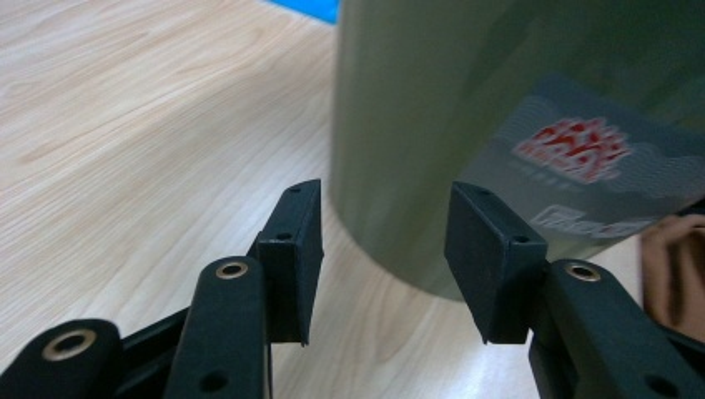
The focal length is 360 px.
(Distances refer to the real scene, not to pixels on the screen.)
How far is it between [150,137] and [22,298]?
111 millimetres

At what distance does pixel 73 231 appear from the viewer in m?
0.182

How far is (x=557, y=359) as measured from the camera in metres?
0.067

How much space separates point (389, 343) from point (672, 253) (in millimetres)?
219

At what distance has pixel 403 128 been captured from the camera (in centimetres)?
13.3

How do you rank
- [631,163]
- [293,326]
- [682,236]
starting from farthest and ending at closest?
[682,236], [631,163], [293,326]

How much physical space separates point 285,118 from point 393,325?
16.2cm

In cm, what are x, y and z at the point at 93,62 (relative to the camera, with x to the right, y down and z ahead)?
(-19.1, -10.2, 26.4)

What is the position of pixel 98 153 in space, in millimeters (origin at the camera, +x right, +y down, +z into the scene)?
(-152, -28, 214)

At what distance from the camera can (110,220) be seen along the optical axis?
7.47 inches

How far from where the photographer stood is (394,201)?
6.30 inches

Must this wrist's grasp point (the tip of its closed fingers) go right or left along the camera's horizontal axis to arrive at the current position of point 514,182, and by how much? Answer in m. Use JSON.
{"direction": "right", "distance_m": 0.038}

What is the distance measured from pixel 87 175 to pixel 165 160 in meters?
0.041

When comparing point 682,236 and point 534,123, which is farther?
point 682,236

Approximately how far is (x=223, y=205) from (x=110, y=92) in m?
0.128

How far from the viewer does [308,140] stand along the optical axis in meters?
0.254

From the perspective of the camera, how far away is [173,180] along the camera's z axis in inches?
8.37

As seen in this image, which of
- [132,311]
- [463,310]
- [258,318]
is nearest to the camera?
[258,318]

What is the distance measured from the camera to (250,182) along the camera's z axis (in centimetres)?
22.2

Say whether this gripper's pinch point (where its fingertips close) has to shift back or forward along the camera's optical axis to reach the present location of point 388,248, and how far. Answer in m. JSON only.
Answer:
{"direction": "forward", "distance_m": 0.072}

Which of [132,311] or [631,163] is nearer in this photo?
[631,163]

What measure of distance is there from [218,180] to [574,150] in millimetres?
185

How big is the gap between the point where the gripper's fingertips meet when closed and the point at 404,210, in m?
0.048

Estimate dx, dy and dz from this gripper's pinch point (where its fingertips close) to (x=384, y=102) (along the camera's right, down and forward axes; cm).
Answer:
(0.2, -4.3, 1.8)

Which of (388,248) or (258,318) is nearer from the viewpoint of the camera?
(258,318)

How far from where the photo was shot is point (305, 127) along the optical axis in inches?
10.28

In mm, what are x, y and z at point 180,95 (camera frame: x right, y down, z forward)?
(-124, -75, 259)
